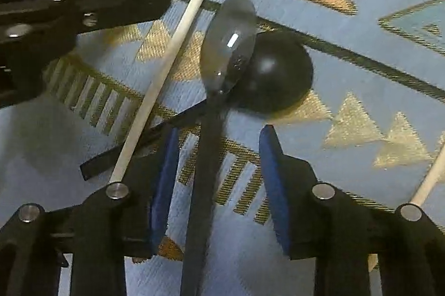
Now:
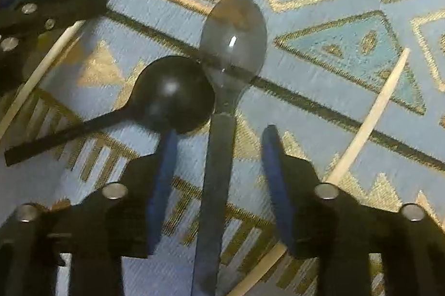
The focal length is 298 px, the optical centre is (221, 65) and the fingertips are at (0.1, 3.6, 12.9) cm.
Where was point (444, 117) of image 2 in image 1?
out of view
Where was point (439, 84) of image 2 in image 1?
out of view
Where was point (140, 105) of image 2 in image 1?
[235, 93]
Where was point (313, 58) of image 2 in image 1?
[416, 38]
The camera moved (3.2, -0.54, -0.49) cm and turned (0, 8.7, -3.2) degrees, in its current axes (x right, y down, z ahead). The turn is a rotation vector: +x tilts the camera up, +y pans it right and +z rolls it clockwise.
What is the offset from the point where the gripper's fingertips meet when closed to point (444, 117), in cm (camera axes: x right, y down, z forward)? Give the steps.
Match in image 1: out of view, so can't triangulate
Depth by eye ≈ 12.6 cm
Right of the camera ≈ 12.1 cm
Down from the camera ≈ 2.8 cm
Offset = (right, down, depth) − fingertips = (12.1, 2.8, 12.6) − (0.1, 3.6, 12.9) = (12.0, -0.8, -0.3) cm
Between the fingers? no
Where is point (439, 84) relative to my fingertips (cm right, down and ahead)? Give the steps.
Match in image 1: out of view, so can't triangulate
Depth by eye ≈ 13.0 cm
Right of the camera ≈ 11.9 cm
Down from the camera ≈ 1.1 cm
Offset = (right, down, depth) − fingertips = (11.9, 1.1, 13.0) − (0.1, 3.6, 12.9) = (11.8, -2.5, 0.1) cm
Between the fingers? no
